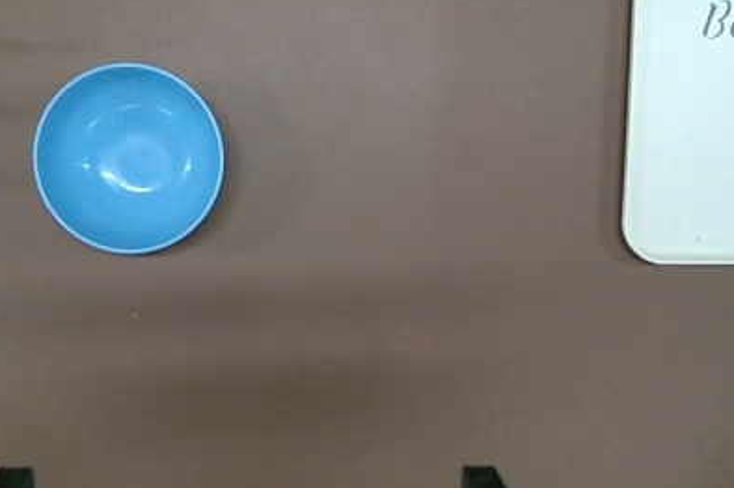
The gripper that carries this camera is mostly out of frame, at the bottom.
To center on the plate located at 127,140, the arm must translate left.
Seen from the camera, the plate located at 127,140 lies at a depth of 0.544 m.
